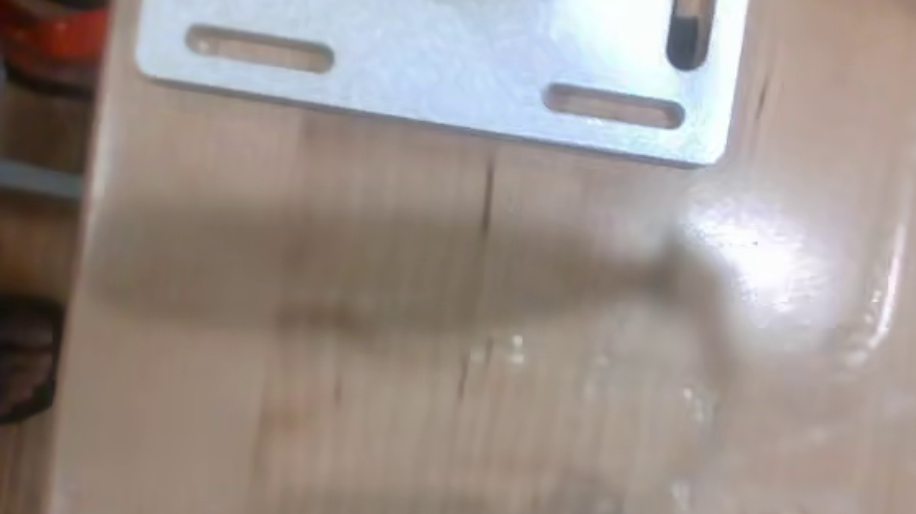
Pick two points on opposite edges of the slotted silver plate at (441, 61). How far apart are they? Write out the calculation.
Physical size ≈ 12.2 cm
Edges: (136, 64), (738, 64)
Size in pixels = 738 − 136 = 602 px
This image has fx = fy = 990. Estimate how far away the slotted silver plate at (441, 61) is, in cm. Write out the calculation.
Distance from the camera = focal length × physical size / size in pixels = 990 × 12.2 / 602 = 20.1 cm
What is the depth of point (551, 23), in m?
0.206
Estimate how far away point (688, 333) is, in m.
0.214
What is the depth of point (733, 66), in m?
0.207
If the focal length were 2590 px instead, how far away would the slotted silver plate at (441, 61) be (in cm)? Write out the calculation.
Distance from the camera = focal length × physical size / size in pixels = 2590 × 12.2 / 602 = 52.5 cm
